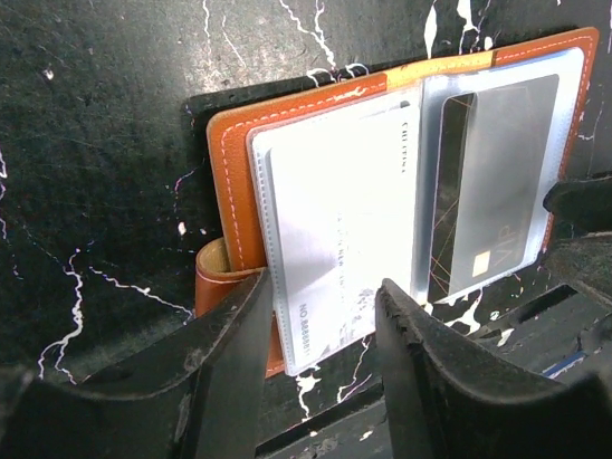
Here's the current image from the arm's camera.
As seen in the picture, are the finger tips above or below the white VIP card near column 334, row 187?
Below

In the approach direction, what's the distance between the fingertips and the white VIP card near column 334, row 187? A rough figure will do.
About 2 centimeters

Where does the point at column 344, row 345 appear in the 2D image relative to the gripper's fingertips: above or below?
Below

